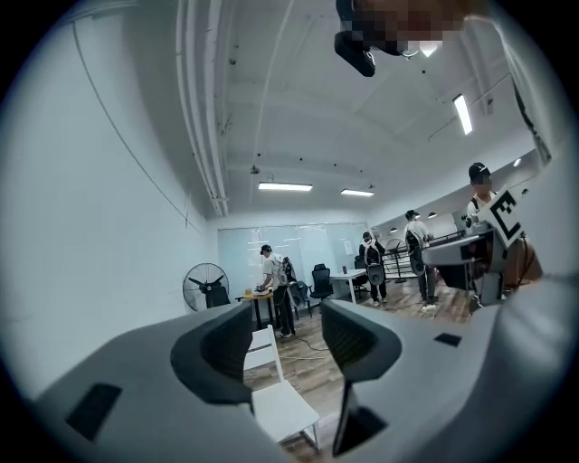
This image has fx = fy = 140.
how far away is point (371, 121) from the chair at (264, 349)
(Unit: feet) ~14.2 ft
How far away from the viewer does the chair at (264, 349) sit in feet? ~2.3 ft
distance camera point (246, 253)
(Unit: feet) ~11.6 ft
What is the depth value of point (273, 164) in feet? ~10.7 ft
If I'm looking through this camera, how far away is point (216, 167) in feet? ~6.1 ft
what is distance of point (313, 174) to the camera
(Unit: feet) ~12.5 ft
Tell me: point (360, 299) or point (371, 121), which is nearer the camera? Point (371, 121)
